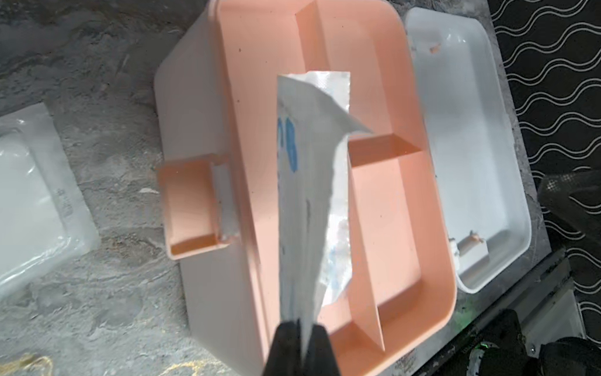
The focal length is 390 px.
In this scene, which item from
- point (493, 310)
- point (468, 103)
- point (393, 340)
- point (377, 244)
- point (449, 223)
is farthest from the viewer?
point (493, 310)

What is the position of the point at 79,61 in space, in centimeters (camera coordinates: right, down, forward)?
(-15.8, -8.6, 27.3)

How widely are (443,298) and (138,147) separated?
242 millimetres

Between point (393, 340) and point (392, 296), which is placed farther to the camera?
point (392, 296)

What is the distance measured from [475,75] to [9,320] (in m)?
0.432

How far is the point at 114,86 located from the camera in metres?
0.285

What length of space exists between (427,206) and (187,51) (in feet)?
0.633

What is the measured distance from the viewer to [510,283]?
1.882 feet

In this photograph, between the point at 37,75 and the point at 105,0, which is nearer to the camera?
the point at 37,75

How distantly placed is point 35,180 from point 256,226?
0.486 ft

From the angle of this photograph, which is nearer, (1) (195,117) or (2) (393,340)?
(1) (195,117)

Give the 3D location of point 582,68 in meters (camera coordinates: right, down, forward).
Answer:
(0.434, -0.173, 0.577)

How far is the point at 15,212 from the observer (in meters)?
0.245

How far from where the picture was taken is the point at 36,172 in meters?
0.251

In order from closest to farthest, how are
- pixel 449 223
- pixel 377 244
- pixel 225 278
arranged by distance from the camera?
pixel 225 278, pixel 377 244, pixel 449 223

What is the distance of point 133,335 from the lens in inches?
11.33

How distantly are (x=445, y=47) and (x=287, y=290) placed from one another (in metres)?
0.343

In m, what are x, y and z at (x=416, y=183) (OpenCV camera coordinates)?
(0.085, -0.005, 0.290)

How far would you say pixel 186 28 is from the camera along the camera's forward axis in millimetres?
318

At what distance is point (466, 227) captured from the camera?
0.366 m

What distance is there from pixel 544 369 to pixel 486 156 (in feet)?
0.694

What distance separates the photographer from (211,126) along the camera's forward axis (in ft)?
0.686

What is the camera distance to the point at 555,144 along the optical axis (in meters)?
0.639
